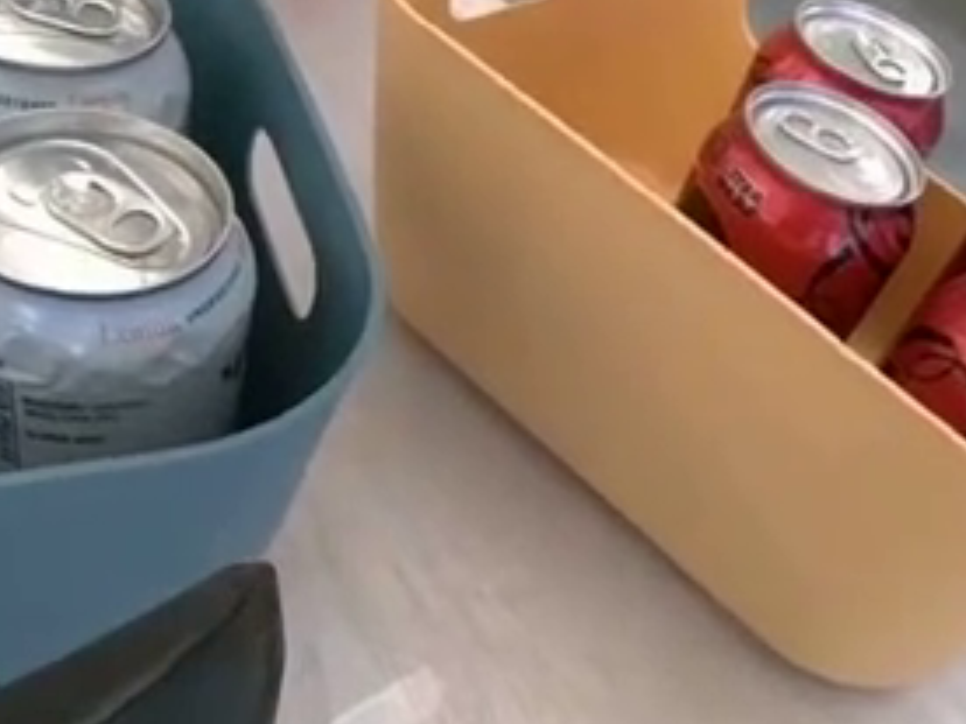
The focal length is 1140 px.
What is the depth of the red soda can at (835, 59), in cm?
36.2
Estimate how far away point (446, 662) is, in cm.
32.1
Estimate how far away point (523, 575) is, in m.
0.349
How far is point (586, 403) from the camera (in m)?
0.345
